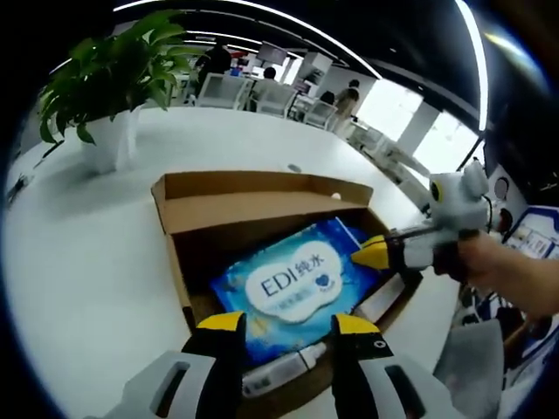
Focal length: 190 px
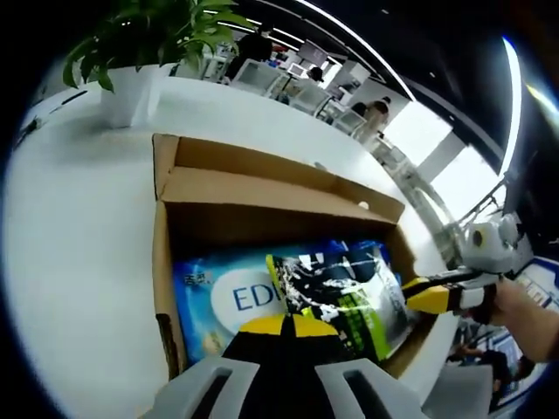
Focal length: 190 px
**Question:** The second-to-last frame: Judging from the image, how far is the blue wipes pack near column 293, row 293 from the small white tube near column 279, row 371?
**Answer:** 3.2 inches

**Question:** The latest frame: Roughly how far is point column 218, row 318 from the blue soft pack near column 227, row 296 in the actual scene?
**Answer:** 0.7 inches

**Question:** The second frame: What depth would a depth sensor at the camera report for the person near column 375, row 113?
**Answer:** 97.1 inches

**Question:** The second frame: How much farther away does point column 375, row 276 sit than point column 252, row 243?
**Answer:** 1.0 inches

